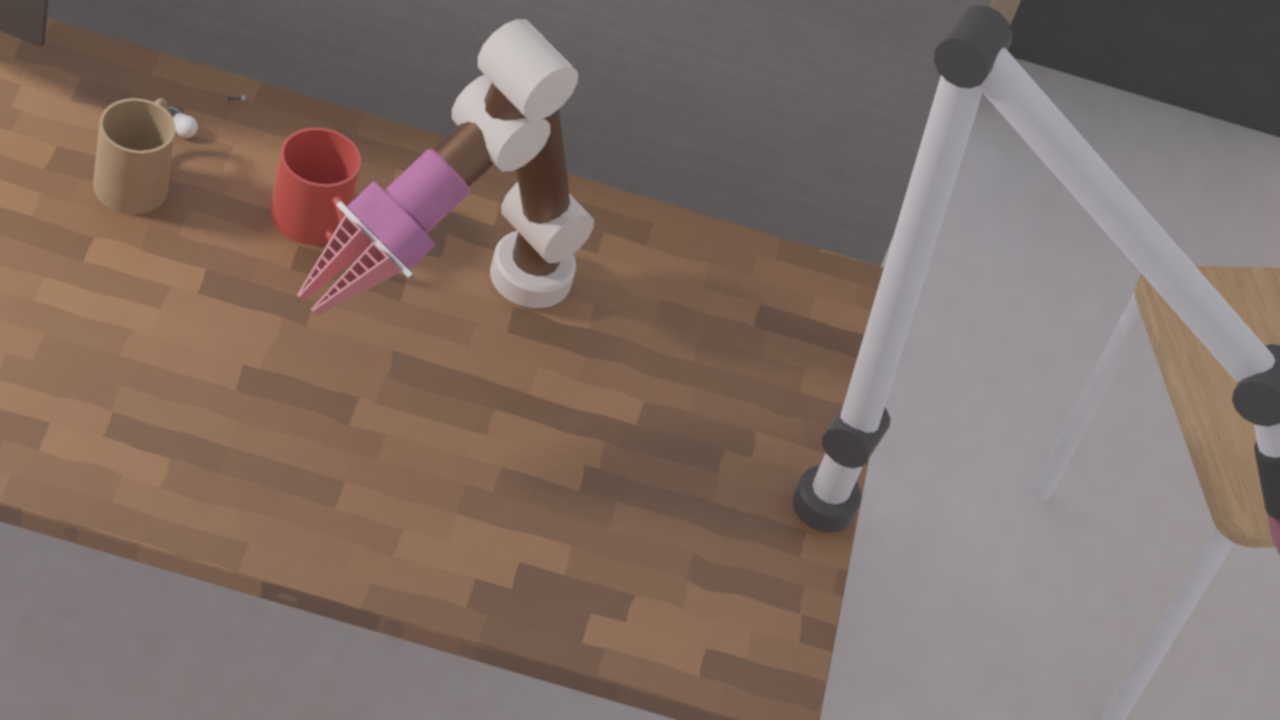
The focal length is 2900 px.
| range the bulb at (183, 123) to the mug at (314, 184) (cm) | 21 |
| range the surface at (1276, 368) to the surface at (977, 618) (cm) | 133 |
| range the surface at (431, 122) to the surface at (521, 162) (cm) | 76 |
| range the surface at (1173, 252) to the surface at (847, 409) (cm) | 44 |
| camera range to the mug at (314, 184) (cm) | 309 |
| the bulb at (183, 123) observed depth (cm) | 321 |
